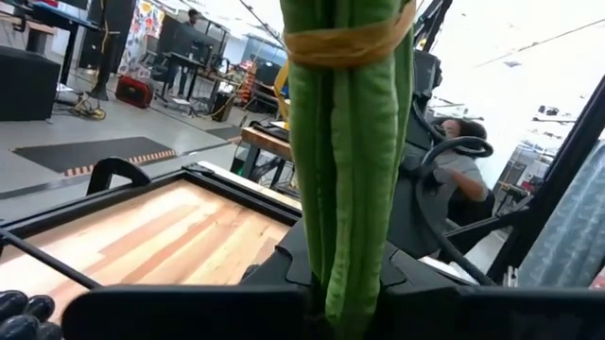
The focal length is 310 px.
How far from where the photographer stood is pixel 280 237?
60.7cm

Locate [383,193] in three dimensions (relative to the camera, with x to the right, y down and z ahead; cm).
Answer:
(1.5, 0.4, 5.7)

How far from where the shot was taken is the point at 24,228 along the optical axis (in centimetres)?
35.6

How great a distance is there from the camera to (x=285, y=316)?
35 millimetres

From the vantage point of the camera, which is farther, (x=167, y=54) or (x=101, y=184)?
(x=167, y=54)

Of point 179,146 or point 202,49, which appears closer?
point 179,146

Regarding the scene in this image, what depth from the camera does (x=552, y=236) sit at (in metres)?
2.413

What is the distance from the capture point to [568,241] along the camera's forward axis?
89.00 inches

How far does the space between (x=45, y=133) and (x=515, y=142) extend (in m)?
5.439

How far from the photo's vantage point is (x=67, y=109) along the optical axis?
336.6cm

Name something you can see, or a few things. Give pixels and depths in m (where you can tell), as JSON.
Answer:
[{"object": "beans", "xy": [349, 256], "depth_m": 0.059}, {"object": "person", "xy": [465, 173]}, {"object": "tan band", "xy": [350, 42]}]

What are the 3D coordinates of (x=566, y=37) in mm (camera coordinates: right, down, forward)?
(3309, -1707, 3823)

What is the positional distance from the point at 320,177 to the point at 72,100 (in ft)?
14.102

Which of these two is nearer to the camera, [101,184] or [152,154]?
[101,184]

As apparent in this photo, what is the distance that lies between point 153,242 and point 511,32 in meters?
5.085

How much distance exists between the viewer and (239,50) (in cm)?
515.7

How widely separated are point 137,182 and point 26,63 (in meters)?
3.046

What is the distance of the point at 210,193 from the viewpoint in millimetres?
684
